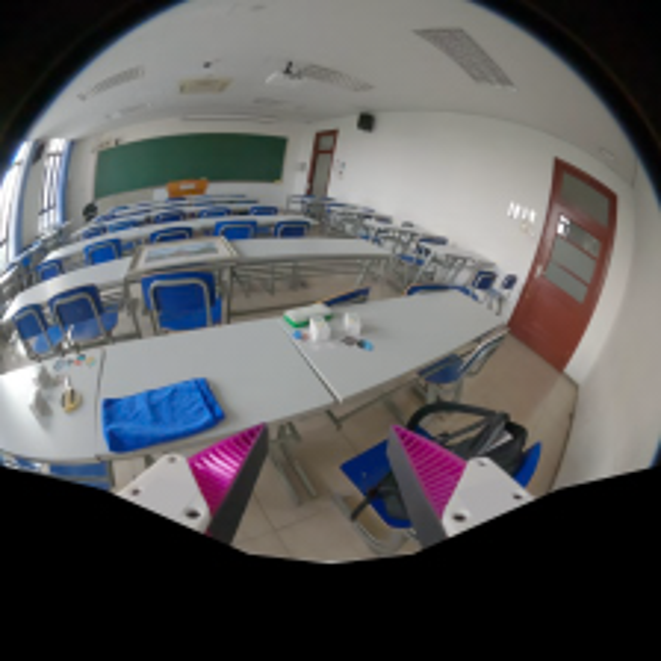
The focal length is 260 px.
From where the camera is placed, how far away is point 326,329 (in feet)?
2.608

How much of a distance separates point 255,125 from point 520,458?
817.1 cm

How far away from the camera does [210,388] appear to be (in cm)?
56.1

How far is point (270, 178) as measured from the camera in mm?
6568

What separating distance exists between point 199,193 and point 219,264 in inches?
192.51

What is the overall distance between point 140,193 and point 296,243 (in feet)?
19.933

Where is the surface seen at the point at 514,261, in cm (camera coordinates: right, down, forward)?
(262.6, -97.7, 289.1)

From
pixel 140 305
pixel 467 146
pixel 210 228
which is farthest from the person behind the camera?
pixel 467 146

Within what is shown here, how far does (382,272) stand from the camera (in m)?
3.906

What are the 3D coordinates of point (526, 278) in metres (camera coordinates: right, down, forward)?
(2.753, -0.713, 2.794)

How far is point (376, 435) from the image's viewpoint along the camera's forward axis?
1.450 metres

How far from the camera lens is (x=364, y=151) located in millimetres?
4630

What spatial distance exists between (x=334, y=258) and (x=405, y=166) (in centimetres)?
368.7

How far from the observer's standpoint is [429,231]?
3976 mm

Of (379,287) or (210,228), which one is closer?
(210,228)

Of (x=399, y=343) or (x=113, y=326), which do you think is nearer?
(x=399, y=343)

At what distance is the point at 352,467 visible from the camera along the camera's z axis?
2.635 ft

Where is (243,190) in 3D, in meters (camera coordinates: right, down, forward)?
(-2.500, -3.983, 6.316)

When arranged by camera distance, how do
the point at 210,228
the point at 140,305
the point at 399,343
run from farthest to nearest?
the point at 140,305
the point at 210,228
the point at 399,343

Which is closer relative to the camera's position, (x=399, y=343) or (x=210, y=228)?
(x=399, y=343)

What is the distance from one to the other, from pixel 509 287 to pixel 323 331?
323.1 centimetres

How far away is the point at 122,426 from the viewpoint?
14.75 inches

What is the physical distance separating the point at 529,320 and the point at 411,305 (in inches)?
125.68
